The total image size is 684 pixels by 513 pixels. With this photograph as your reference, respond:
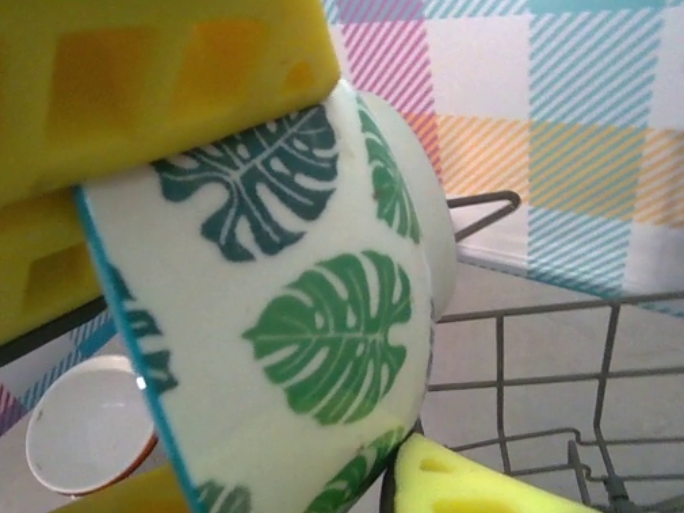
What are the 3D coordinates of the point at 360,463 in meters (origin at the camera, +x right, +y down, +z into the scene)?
(0.003, 0.028, 0.072)

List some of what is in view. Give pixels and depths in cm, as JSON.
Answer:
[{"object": "small orange bowl", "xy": [87, 437], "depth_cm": 45.2}]

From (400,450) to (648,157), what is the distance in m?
0.428

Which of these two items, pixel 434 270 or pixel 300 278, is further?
pixel 434 270

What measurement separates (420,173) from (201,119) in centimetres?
4.4

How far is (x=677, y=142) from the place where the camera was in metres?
0.409

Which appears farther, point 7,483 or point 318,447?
point 7,483

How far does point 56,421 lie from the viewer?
44.2cm

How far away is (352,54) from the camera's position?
518 mm

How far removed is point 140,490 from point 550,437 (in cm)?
40.9

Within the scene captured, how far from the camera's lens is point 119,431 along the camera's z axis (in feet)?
1.521

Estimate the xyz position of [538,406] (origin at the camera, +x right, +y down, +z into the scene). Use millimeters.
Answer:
(159, 122, 438)

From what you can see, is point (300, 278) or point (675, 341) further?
point (675, 341)

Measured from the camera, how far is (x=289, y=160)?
6.1cm

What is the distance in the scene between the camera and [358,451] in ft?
0.232

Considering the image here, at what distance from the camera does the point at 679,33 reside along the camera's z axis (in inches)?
14.43

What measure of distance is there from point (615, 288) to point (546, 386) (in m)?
0.136

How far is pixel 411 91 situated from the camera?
0.508 metres
